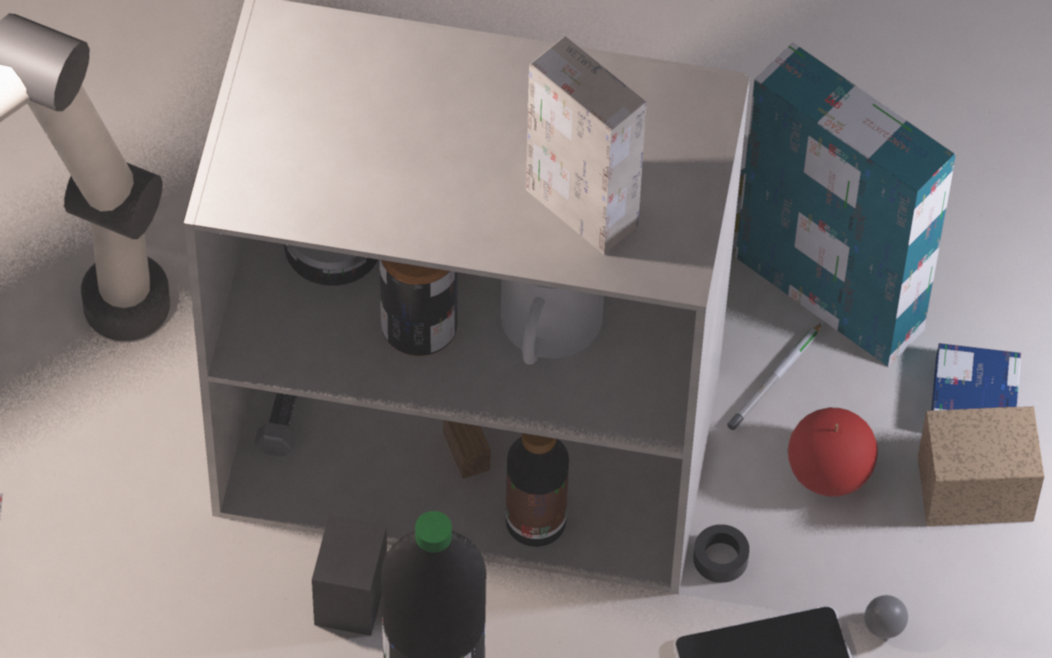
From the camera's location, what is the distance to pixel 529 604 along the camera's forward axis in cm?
375.5

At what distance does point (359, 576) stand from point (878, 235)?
55.5 centimetres

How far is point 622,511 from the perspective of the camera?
3.799 m

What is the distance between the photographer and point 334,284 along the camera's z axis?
3.637 metres

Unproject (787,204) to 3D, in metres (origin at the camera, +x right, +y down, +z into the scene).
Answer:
(0.238, -0.113, 3.820)

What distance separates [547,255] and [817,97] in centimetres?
42.4

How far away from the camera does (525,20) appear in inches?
161.47

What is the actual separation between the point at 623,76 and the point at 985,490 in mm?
557

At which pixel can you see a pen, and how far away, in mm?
[773,377], 3876 mm

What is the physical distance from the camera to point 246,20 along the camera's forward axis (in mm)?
3505

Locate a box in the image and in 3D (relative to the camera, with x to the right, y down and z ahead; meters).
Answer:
(584,144), at (0.046, -0.145, 3.285)

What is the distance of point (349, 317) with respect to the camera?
3628 millimetres

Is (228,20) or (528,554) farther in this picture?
(228,20)

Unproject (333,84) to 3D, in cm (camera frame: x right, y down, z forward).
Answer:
(-16.0, -20.2, 347.2)

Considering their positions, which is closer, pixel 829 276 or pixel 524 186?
pixel 524 186

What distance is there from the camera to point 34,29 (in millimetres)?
3434

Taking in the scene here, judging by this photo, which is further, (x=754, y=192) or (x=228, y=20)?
(x=228, y=20)

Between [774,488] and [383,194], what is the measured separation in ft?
1.942

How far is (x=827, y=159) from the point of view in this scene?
146.42 inches
